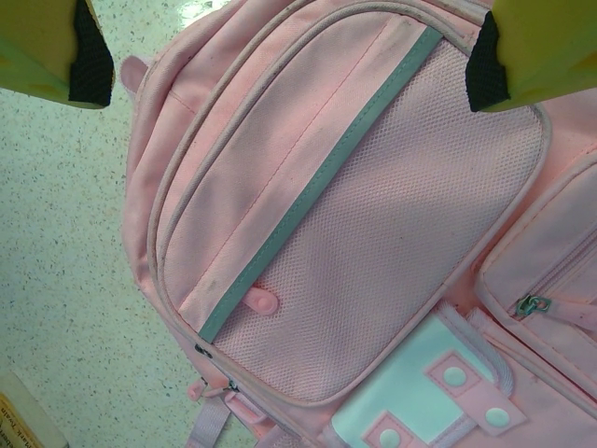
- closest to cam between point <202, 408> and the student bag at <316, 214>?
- the student bag at <316, 214>
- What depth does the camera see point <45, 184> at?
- 35.9 cm
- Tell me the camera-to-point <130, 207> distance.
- 24.4 cm
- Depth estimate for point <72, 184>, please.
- 35.1 cm
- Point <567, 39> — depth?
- 6.2 cm
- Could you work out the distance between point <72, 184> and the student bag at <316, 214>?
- 27.8 cm
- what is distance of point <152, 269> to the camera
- 22.7 cm
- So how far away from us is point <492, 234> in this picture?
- 19.0 cm
